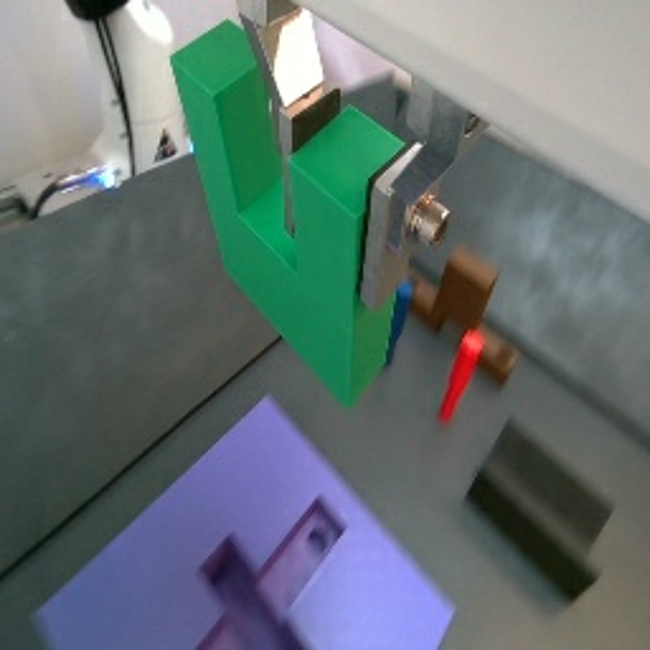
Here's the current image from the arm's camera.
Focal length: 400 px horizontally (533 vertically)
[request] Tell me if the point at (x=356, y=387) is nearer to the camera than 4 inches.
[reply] No.
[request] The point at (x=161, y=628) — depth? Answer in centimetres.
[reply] Around 29.6 centimetres.
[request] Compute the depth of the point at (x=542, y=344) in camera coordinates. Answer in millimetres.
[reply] Around 573 millimetres.
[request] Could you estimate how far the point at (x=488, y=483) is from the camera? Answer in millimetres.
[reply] Around 408 millimetres.
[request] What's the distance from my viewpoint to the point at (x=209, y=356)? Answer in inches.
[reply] Around 18.9 inches.
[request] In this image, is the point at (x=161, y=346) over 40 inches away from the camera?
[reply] No.
